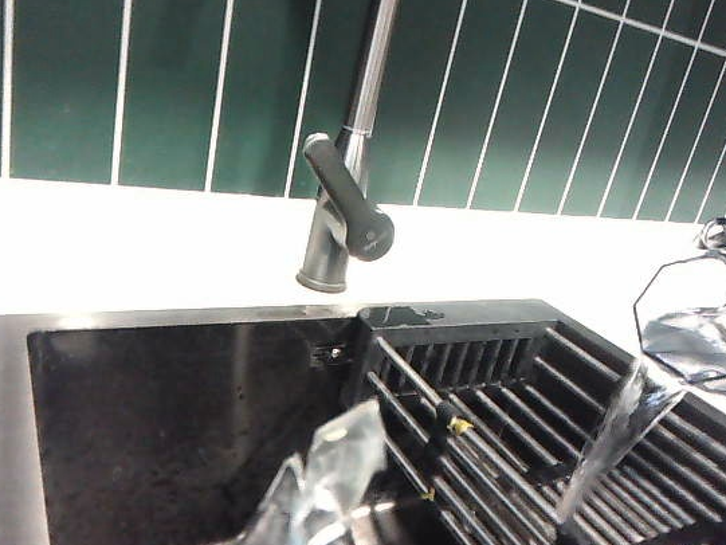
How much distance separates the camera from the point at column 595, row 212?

81.9 cm

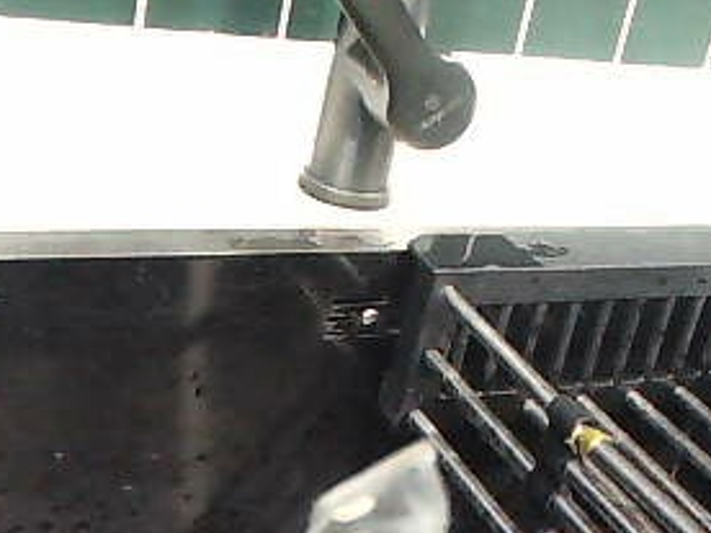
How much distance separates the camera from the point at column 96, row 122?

57.1 cm

